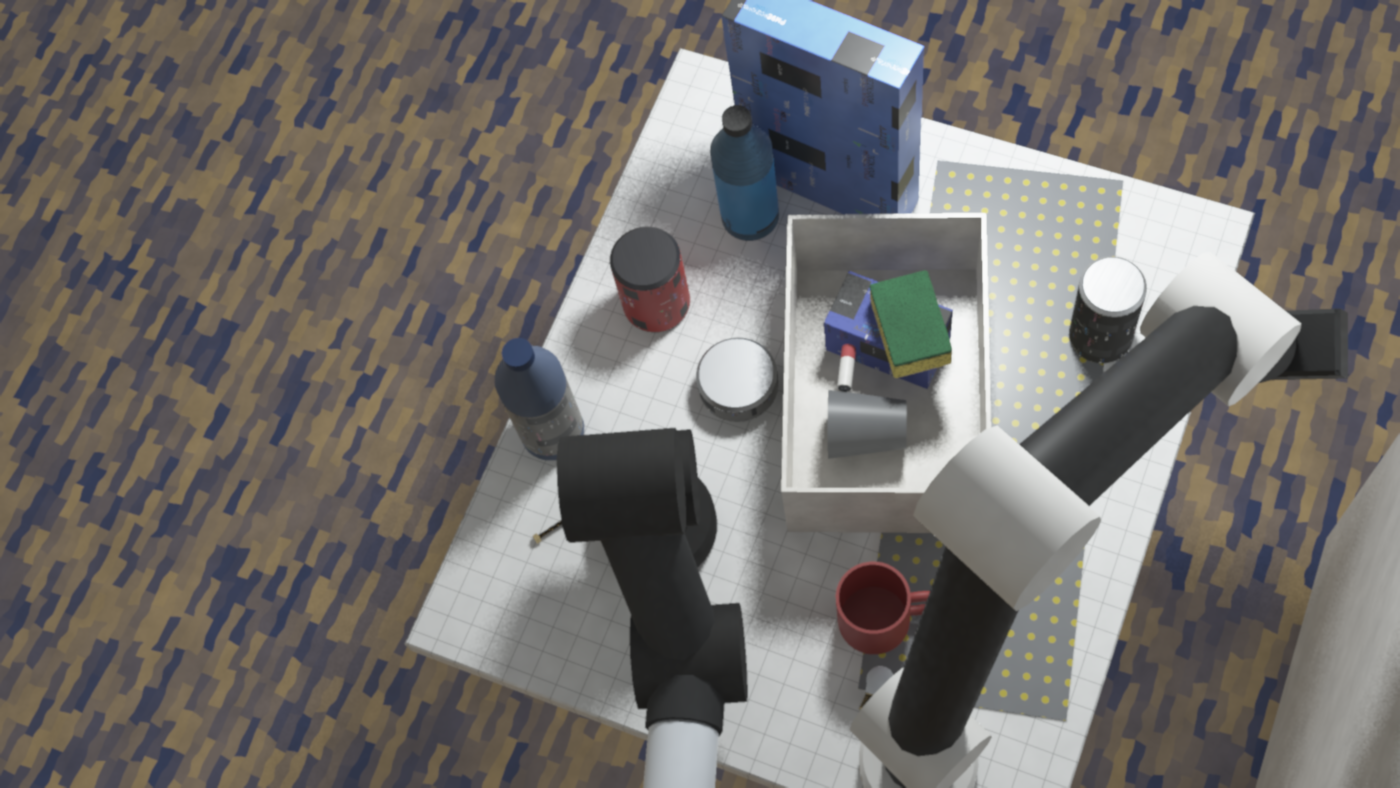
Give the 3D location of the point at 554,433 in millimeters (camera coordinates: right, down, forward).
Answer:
(-148, 40, 1855)

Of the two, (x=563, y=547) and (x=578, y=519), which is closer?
(x=578, y=519)

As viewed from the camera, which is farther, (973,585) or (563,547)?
(563,547)

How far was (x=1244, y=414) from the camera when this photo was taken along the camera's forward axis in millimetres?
2768

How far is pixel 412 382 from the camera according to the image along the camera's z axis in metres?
2.921

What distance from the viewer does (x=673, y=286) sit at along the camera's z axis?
188.6 cm

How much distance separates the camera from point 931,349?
180.9cm

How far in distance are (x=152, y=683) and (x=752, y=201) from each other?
1382 millimetres

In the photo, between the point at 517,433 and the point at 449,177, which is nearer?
the point at 517,433

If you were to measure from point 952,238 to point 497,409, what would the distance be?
1.170m

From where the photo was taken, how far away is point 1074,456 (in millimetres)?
1262

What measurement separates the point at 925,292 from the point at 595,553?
1.404ft

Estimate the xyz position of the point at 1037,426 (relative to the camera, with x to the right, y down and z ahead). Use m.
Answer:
(0.347, 0.033, 1.879)

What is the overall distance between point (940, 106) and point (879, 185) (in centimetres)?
118.1

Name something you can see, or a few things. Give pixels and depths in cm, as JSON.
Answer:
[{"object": "battery", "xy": [846, 367], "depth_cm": 185.9}, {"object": "can", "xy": [650, 279], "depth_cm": 186.6}]

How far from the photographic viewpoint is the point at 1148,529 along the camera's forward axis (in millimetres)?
1827

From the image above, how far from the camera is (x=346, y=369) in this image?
9.650ft

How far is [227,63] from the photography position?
3.197 m
